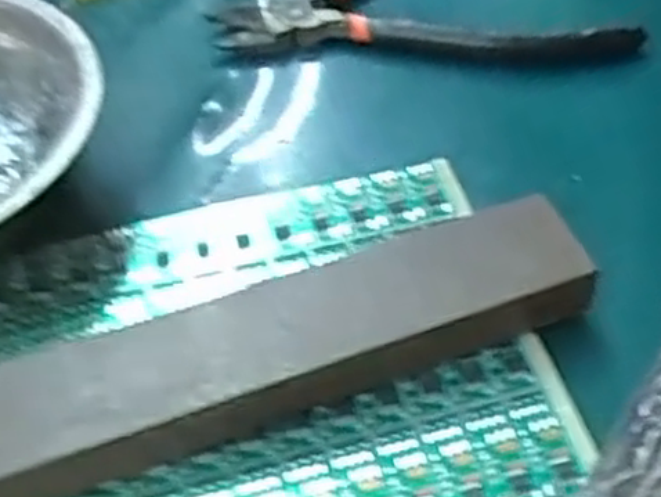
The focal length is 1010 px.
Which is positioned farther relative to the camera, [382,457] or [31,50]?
[31,50]

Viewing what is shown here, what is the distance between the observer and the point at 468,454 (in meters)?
0.254

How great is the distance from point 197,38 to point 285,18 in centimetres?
3.3

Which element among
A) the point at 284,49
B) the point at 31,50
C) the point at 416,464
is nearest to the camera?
the point at 416,464

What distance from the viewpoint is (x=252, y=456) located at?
25.5cm

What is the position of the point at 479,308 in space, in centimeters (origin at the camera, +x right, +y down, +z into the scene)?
(3.8, 1.5, 25.9)

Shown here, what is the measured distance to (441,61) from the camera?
14.15 inches

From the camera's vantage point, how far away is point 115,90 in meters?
0.353

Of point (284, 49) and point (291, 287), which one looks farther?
point (284, 49)

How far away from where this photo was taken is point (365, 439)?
25.8cm

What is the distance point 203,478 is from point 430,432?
2.28 inches

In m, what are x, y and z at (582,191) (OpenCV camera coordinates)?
(0.081, -0.018, 0.317)

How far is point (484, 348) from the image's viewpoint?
27.3 centimetres

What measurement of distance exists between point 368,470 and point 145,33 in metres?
0.195

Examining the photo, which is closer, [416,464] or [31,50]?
[416,464]

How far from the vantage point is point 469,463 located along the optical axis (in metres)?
0.252

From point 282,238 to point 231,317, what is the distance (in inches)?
1.91

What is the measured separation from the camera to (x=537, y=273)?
0.264 m

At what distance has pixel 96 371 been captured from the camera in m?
0.248

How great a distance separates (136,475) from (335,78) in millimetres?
164

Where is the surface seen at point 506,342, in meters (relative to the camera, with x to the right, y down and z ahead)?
(0.048, 0.026, 0.274)

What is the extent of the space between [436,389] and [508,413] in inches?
0.78

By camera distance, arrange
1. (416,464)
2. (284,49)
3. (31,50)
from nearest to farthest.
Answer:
(416,464) < (31,50) < (284,49)
